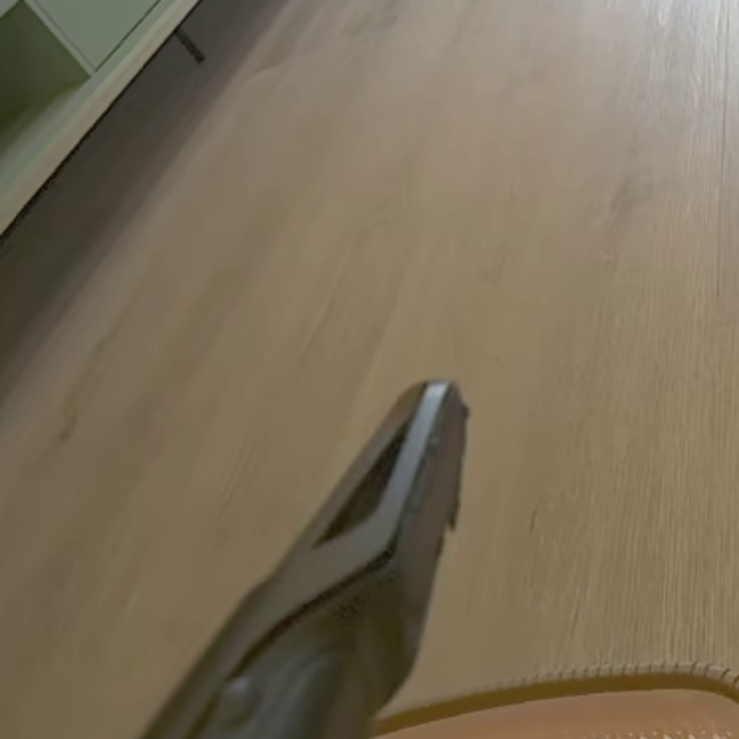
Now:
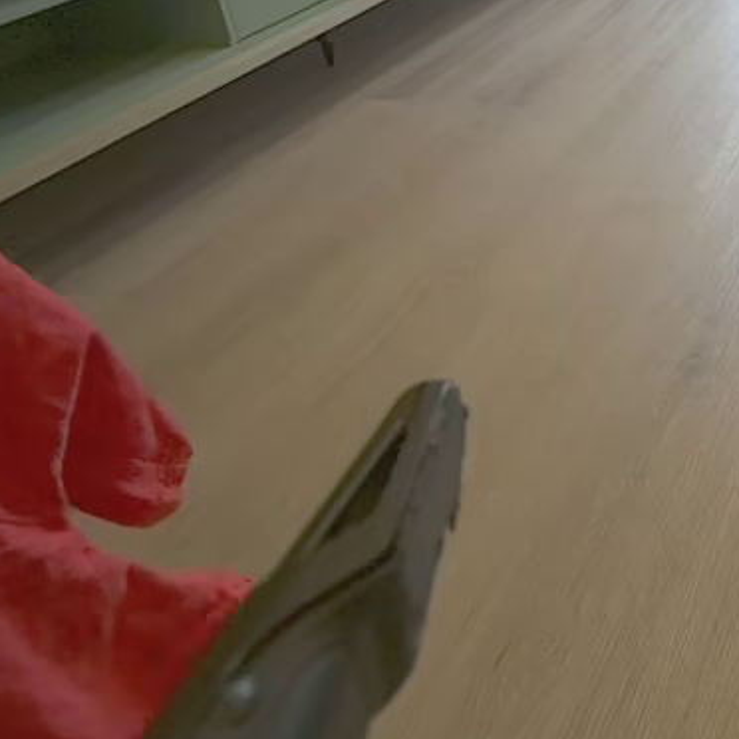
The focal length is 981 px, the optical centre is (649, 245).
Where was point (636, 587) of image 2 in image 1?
[634, 414]
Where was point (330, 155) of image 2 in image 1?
[234, 144]
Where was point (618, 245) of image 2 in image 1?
[526, 116]
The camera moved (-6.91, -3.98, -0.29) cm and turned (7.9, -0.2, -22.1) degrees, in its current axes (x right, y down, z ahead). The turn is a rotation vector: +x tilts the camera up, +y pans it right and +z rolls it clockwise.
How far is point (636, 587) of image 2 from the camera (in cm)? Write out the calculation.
In image 1: (634, 414)
Lens distortion: small
Without the rotation = (634, 414) rotated by (-7.9, 0.2, 22.1) degrees = (546, 536)
Disparity in x = 546 − 636 = -90 px
Pixels from centre = 546 − 649 = -103 px
Depth = (focal length × move right − pixels from centre × move ahead) ÷ disparity = (981 × (-6.91) − (-103) × (-0.29)) ÷ (-90) = (-6778.71 − 29.87) ÷ (-90) = -6808.58 ÷ (-90) = 75.7 cm
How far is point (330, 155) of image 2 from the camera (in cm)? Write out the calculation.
In image 1: (234, 144)
Lens distortion: small
Without the rotation = (234, 144) rotated by (-7.9, 0.2, 22.1) degrees = (286, 131)
Disparity in x = 286 − 330 = -44 px
Pixels from centre = 286 − 649 = -363 px
Depth = (focal length × move right − pixels from centre × move ahead) ÷ disparity = (981 × (-6.91) − (-363) × (-0.29)) ÷ (-44) = (-6778.71 − 105.27) ÷ (-44) = -6883.98 ÷ (-44) = 156.5 cm
